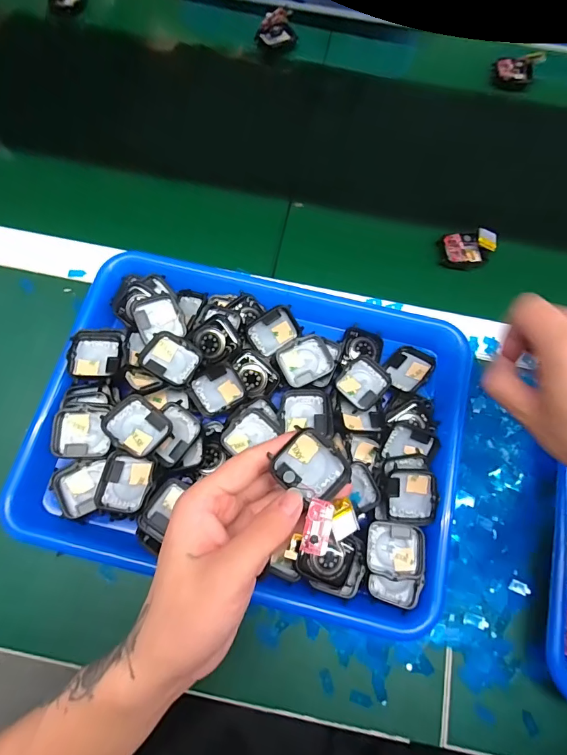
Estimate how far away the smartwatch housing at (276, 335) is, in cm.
34.2
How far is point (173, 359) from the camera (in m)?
0.314
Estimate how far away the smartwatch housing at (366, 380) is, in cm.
33.6
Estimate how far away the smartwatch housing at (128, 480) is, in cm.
28.9
